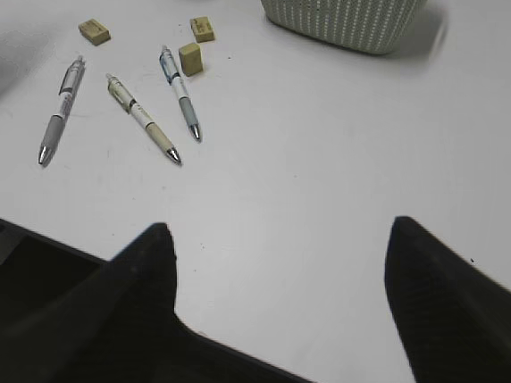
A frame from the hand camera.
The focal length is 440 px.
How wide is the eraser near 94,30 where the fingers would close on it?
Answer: The eraser near 94,30: about 3.5 centimeters.
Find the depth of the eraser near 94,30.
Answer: Close to 50.9 centimeters.
